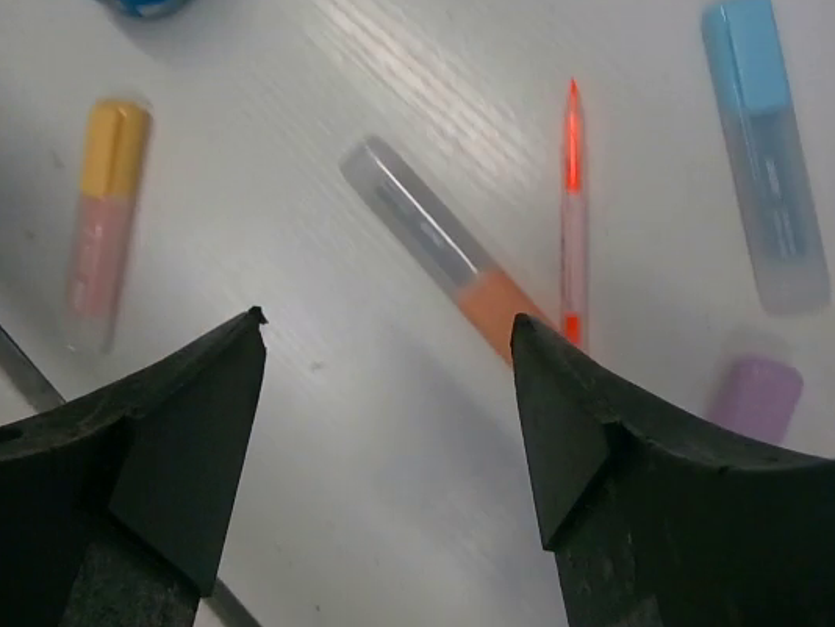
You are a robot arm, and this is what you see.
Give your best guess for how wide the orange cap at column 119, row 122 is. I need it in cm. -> Approximately 2.5 cm
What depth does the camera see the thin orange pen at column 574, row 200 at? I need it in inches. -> Approximately 9.7 in
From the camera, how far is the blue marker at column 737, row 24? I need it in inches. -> Approximately 8.7 in
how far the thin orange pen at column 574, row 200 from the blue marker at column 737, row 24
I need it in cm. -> Approximately 8.6 cm
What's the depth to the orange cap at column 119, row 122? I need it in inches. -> Approximately 10.8 in
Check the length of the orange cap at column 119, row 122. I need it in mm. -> Approximately 42 mm
